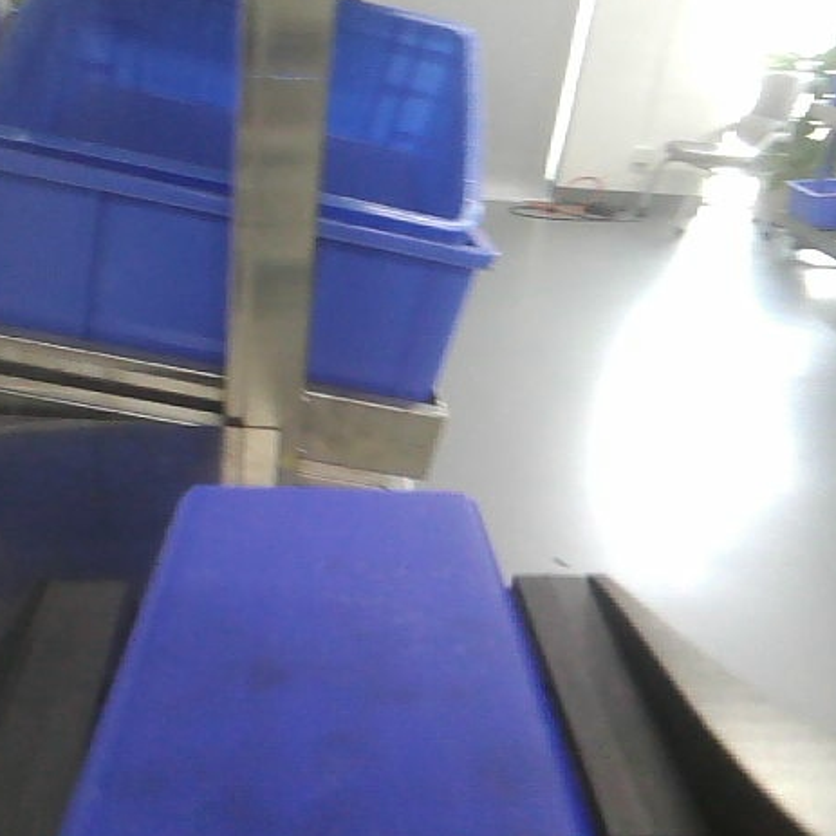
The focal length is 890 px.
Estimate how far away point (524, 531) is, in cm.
190.3
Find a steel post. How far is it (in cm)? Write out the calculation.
Location: (280, 228)
Endpoints: (231, 235), (314, 239)
Span in pixels = sqrt((314 - 231)^2 + (239 - 235)^2) = 83 px
Actual span ≈ 6.3 cm
Distance from the camera = focal length * actual span / span in pixels = 890 * 6.3 / 83 = 67.6 cm
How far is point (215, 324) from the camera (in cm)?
76.2
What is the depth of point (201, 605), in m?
0.101
